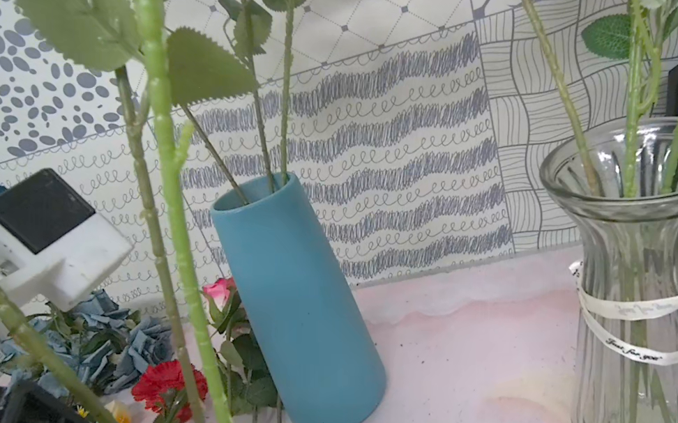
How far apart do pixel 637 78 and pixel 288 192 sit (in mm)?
244

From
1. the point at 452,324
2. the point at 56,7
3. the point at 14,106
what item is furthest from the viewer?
the point at 14,106

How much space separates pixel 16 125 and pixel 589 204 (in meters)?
0.712

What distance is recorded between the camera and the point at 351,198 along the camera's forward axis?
2.012 ft

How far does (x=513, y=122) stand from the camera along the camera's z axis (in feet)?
1.735

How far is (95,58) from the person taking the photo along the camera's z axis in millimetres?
160

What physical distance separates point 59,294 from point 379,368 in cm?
29.5

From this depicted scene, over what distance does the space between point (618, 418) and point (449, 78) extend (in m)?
0.375

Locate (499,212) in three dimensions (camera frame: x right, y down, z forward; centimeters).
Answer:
(20.9, 0.2, 57.7)

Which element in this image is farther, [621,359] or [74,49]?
[621,359]

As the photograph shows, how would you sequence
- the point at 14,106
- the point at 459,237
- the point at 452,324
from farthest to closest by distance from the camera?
the point at 14,106, the point at 459,237, the point at 452,324

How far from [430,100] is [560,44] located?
5.94 inches

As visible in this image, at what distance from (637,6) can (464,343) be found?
1.063ft

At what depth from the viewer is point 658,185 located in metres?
0.249

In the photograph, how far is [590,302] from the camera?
0.249 m

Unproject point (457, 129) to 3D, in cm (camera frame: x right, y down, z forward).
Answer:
(14.5, -9.0, 54.7)

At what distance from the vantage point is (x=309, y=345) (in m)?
0.384

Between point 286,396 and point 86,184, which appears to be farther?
point 86,184

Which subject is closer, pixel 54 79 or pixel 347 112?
pixel 347 112

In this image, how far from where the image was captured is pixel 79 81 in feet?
2.062

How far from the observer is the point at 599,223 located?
0.207 m

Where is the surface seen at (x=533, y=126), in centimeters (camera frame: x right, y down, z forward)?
(23.0, -9.2, 52.6)

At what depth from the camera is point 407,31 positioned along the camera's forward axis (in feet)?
1.701
